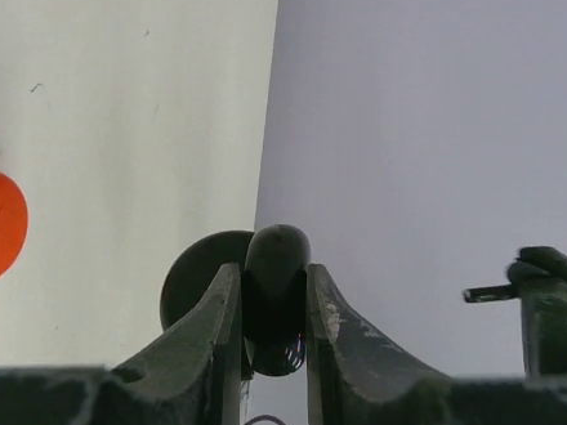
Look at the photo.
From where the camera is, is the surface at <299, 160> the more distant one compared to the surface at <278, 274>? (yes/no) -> yes
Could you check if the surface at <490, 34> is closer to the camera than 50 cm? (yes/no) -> no
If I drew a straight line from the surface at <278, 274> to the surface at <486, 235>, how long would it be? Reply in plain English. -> Somewhere around 67.9 cm.
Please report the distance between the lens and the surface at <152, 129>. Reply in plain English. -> 37.9 cm or so.
